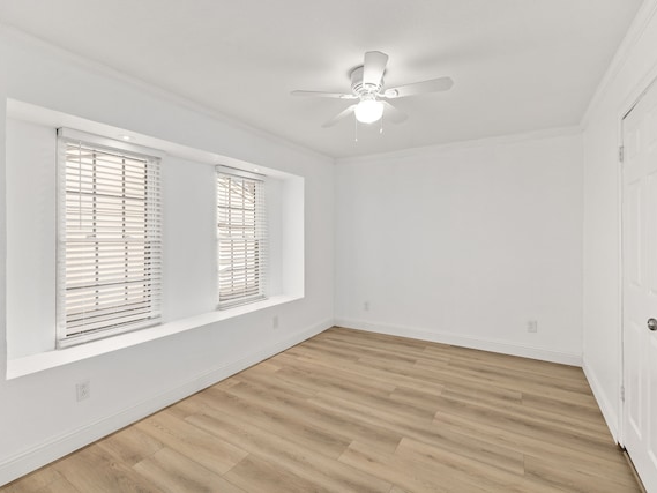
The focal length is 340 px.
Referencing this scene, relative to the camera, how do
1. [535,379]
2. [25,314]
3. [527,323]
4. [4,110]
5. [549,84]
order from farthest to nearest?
1. [527,323]
2. [535,379]
3. [549,84]
4. [25,314]
5. [4,110]

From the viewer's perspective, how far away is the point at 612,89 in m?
2.45

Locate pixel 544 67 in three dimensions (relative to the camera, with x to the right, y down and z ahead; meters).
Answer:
(1.49, -1.24, 2.38)

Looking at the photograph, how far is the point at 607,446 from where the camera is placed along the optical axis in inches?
89.2

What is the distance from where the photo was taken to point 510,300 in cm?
402

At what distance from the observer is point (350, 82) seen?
254cm

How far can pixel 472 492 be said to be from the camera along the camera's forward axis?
186cm

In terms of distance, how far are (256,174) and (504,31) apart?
291 cm

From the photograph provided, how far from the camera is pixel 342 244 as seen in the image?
5159 mm

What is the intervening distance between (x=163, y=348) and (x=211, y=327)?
1.69 feet

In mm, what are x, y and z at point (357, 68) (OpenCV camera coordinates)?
(194, -1214, 2322)

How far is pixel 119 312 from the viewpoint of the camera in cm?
281

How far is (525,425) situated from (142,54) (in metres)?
3.69

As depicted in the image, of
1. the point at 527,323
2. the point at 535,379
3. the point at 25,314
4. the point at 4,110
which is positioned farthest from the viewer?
the point at 527,323

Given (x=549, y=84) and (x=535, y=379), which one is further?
(x=535, y=379)

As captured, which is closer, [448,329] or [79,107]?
[79,107]

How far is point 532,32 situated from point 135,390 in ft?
11.7

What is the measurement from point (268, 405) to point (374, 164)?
3.44 meters

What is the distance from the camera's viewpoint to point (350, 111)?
2.51 meters

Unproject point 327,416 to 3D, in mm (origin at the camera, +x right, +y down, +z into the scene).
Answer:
(-12, 1317, 2631)

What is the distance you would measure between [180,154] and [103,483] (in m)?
2.53

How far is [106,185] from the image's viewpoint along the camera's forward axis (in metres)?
2.68

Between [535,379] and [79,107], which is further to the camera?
[535,379]
